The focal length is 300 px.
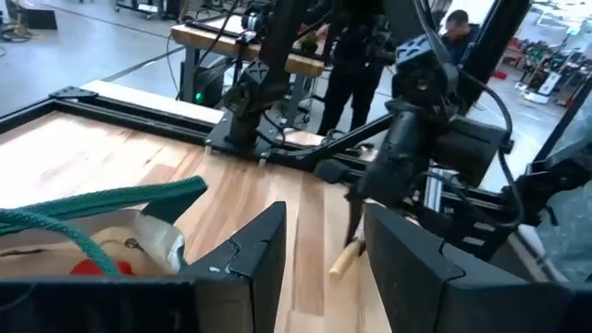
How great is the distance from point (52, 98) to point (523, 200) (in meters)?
0.988

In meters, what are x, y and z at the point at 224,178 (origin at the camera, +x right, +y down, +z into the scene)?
(-0.129, 0.017, 0.525)

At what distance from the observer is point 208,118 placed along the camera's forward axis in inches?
26.99

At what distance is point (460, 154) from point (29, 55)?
13.037 feet

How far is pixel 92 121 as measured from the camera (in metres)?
0.579

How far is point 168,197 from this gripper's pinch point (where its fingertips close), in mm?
149

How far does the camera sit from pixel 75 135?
52.6cm

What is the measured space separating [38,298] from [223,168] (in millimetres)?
529

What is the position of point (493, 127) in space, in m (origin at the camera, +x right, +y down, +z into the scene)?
(0.234, -0.050, 0.354)

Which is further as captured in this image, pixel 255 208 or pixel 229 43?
pixel 229 43

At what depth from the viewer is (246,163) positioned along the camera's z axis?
587 mm

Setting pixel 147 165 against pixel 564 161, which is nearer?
pixel 147 165

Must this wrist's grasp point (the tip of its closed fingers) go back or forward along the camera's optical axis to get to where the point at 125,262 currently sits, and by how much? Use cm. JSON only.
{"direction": "forward", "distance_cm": 12.4}

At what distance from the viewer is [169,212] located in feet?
0.766

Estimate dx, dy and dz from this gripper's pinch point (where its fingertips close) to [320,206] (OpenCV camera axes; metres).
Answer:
(0.030, 0.047, 0.418)

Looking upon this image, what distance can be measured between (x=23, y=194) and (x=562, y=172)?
35.58 inches

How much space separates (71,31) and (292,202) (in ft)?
15.726

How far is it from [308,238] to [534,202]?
1.700 ft

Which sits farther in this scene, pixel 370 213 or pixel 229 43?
pixel 229 43

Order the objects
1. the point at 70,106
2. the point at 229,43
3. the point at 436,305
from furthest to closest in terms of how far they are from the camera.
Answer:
the point at 229,43 → the point at 70,106 → the point at 436,305

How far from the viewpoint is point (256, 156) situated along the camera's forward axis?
58.4cm

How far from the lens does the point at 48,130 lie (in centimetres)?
51.8

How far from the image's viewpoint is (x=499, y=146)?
342 millimetres

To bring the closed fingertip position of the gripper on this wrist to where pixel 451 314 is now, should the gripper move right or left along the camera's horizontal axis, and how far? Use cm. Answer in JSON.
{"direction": "right", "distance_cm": 1.9}

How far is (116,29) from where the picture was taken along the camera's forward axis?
4.424m

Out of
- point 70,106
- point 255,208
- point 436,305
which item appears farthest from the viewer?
point 70,106

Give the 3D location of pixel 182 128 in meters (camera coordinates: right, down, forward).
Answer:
(-0.234, -0.083, 0.609)
